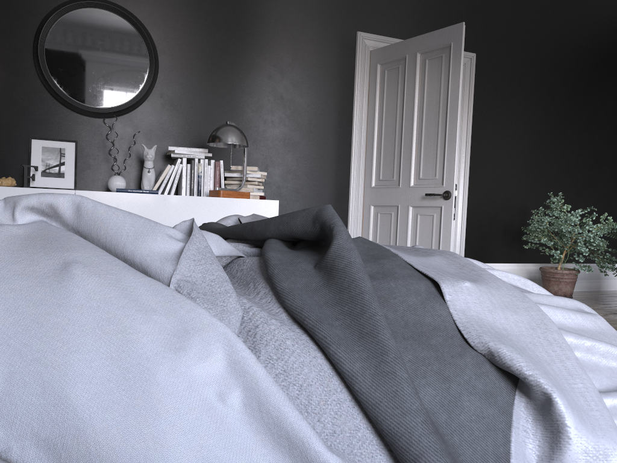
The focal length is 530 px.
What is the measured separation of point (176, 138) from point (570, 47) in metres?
4.61

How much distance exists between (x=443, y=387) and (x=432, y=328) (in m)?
0.13

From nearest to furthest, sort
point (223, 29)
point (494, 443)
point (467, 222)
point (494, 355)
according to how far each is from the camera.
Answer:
1. point (494, 443)
2. point (494, 355)
3. point (223, 29)
4. point (467, 222)

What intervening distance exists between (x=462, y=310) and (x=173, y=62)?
4092 millimetres

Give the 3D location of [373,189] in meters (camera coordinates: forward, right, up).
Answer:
(5.11, 0.62, 0.50)

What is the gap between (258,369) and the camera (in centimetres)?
77

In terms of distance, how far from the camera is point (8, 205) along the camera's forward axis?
1.08 metres

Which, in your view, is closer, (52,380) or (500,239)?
(52,380)

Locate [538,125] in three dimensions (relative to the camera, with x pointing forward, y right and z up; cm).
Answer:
(600, 259, 131)

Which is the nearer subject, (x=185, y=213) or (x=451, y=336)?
(x=451, y=336)

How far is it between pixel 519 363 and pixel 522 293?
0.24 m

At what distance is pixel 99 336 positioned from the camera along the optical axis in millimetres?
762

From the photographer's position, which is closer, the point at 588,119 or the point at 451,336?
the point at 451,336

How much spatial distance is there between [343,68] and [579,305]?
4228mm

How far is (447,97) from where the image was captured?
444cm

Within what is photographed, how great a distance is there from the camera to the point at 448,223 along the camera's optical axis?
4408mm

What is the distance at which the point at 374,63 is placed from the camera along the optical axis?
5.10 metres

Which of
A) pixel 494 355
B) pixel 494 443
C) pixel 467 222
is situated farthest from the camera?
pixel 467 222

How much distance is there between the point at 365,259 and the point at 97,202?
559 mm

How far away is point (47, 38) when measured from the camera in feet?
13.4

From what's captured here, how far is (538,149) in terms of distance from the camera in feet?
19.8

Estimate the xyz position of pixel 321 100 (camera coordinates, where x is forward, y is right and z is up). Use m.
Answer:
(4.99, 0.12, 1.32)

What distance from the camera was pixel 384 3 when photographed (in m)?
5.17
